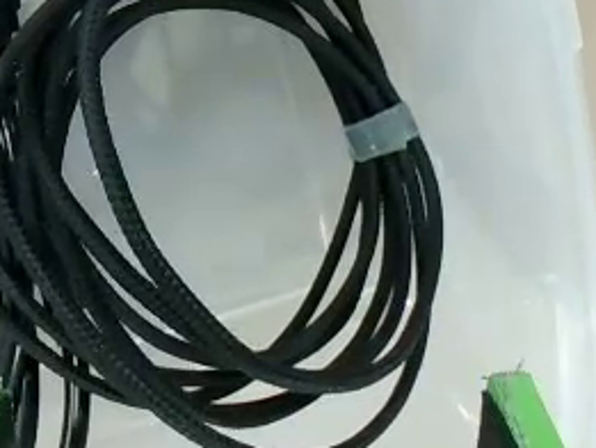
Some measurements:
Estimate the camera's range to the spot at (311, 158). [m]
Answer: 0.260 metres
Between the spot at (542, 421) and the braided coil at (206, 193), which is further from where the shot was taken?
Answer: The braided coil at (206, 193)
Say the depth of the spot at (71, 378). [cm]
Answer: 19.7 centimetres
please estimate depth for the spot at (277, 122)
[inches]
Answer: 10.1 inches
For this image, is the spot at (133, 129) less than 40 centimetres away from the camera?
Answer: Yes
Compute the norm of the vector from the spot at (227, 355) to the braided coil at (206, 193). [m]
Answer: 0.083 metres
